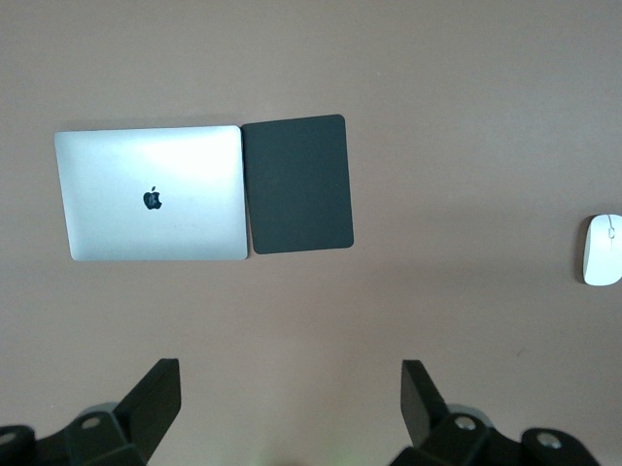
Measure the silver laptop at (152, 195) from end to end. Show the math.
Actual span ≈ 30.2 cm
Endpoints: (63, 198), (243, 192)
Span in the image = √((243 - 63)² + (198 - 192)²) = 180 px
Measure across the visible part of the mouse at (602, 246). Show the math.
Actual span ≈ 11.0 cm
Endpoints: (602, 215), (602, 284)
Span in the image = 284 - 215 = 69 px
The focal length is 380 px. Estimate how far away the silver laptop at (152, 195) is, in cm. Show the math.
Distance = focal length · actual span / span in the image = 380 · 30.2 / 180 = 63.8 cm
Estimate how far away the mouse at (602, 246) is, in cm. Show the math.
Distance = focal length · actual span / span in the image = 380 · 11.0 / 69 = 60.6 cm
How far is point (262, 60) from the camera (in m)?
0.565
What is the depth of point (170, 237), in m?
0.613
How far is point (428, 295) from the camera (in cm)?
61.8
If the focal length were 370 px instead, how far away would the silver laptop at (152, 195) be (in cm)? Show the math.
Distance = focal length · actual span / span in the image = 370 · 30.2 / 180 = 62.1 cm
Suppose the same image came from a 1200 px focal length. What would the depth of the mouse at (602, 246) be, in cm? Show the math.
Distance = focal length · actual span / span in the image = 1200 · 11.0 / 69 = 191.3 cm
